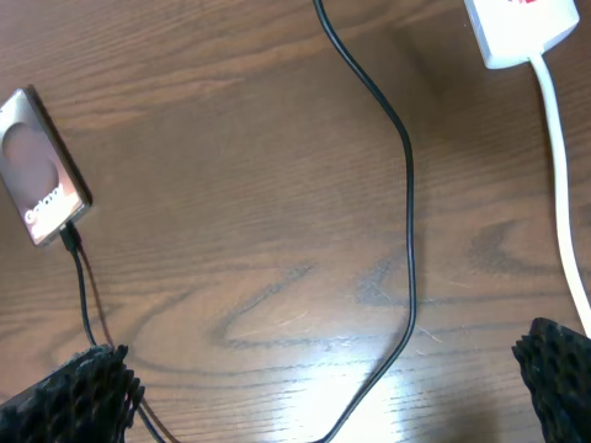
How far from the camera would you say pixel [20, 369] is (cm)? Approximately 41.3 centimeters
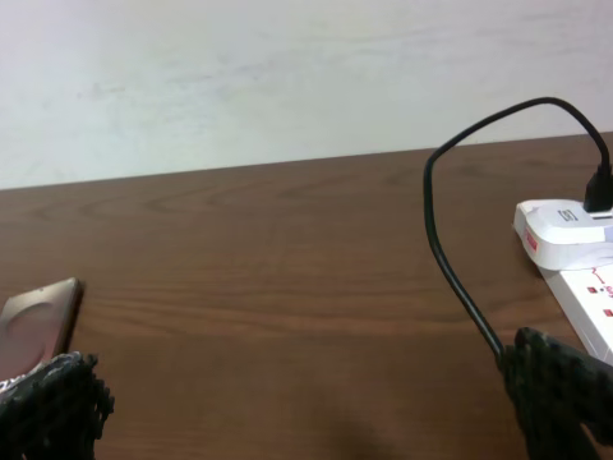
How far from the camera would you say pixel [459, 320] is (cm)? Approximately 31.9 centimeters
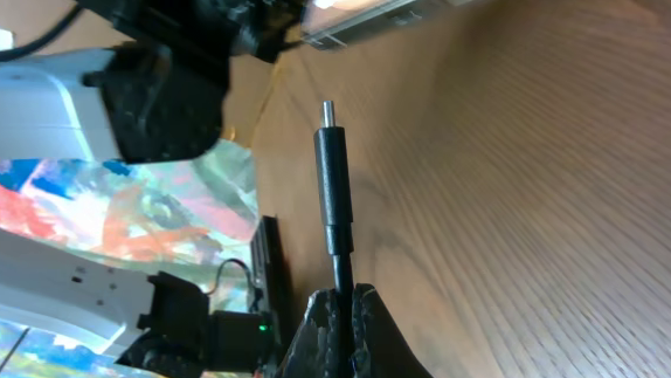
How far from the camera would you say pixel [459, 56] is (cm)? Approximately 28.8 centimeters
